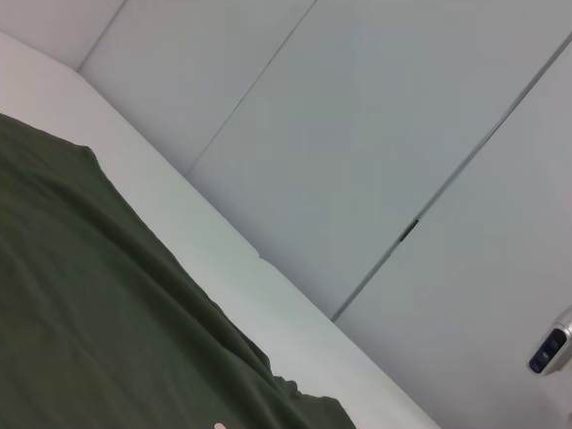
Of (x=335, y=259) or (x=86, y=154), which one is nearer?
(x=86, y=154)

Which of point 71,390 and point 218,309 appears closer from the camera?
point 71,390

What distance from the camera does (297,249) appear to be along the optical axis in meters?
0.955

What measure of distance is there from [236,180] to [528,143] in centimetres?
45.9

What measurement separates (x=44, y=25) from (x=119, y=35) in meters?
0.136

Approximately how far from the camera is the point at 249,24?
1.041m

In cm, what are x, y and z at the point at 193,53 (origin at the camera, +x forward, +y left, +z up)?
(108.1, 16.7, 29.1)

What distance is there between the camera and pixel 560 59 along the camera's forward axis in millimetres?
838

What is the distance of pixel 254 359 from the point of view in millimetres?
516

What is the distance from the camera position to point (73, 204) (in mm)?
575

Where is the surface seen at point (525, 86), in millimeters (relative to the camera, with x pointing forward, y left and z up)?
(851, -337, 180)

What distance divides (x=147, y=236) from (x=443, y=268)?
43.7 cm

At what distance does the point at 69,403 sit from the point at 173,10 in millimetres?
909

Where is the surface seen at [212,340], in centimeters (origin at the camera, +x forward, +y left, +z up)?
(49.4, 6.1, -10.4)

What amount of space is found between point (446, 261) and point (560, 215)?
0.160 m

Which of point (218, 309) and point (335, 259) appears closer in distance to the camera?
point (218, 309)

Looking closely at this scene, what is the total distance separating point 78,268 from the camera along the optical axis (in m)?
0.481

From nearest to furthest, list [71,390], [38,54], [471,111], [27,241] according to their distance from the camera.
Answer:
1. [71,390]
2. [27,241]
3. [471,111]
4. [38,54]

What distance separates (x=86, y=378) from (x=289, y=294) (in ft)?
1.660

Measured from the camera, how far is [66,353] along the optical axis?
37.6 cm

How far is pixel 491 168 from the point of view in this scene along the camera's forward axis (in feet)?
2.797

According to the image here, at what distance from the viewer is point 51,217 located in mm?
527

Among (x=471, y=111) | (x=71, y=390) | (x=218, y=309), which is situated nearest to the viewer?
(x=71, y=390)
